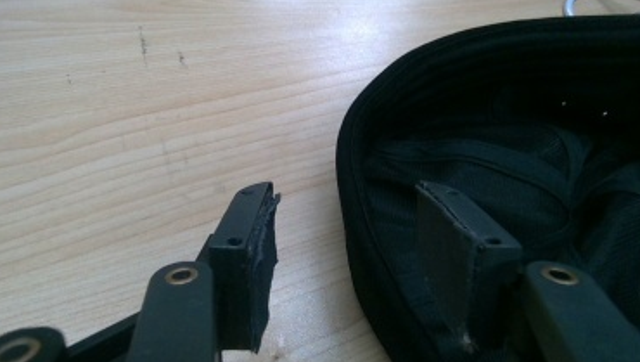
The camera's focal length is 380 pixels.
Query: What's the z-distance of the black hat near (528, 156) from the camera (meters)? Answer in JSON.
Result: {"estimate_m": 0.176}
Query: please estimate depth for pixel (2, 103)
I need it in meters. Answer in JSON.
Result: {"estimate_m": 0.192}
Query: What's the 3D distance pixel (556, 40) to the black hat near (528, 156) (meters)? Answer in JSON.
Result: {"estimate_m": 0.058}
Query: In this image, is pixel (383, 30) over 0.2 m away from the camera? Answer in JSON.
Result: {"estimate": true}
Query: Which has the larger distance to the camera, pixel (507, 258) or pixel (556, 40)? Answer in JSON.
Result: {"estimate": "pixel (556, 40)"}
